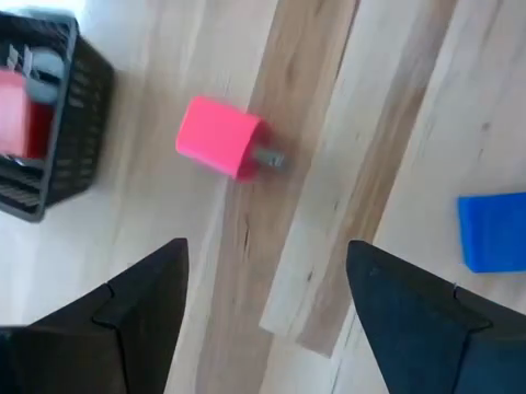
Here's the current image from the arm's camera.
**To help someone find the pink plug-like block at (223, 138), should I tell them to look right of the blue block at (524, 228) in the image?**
no

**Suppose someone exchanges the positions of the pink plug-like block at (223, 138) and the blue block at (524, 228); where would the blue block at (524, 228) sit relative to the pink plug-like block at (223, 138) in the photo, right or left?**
left

